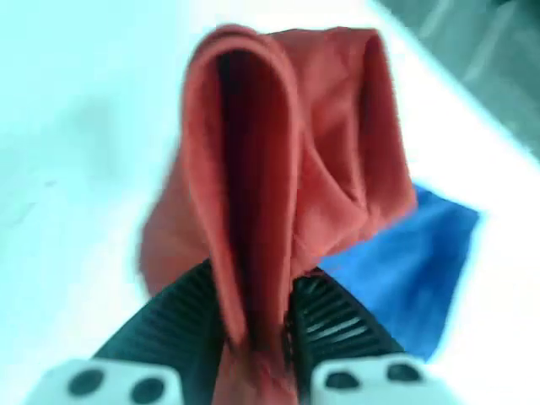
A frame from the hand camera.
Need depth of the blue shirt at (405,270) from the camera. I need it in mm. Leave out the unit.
292

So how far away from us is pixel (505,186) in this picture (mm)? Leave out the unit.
401

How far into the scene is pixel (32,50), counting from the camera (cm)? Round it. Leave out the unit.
26

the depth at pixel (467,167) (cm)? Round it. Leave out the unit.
38

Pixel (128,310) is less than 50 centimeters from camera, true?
Yes.

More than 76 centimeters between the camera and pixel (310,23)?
No.

